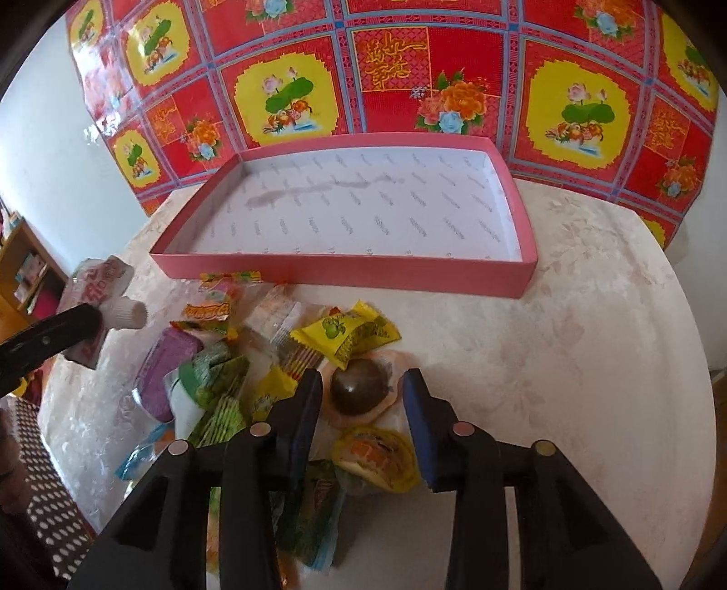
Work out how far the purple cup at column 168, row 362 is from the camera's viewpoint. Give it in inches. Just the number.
5.3
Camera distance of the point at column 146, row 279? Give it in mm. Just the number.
213
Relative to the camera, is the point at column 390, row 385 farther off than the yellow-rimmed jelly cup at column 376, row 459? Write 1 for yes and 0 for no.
1
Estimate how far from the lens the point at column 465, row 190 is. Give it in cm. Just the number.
21.5
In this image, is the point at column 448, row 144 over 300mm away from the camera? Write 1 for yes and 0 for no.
0
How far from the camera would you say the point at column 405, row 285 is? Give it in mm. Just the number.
158
